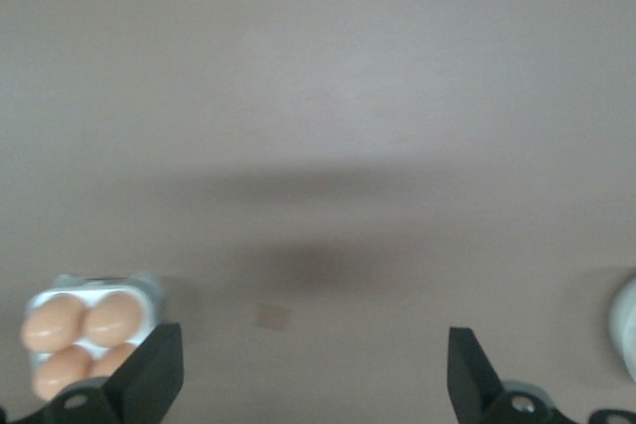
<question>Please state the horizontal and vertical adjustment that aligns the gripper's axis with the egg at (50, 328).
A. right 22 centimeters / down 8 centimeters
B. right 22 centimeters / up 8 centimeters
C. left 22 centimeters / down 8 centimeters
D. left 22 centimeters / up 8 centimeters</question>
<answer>C</answer>
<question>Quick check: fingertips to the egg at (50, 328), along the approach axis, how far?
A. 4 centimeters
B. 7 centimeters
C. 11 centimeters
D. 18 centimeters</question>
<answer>D</answer>
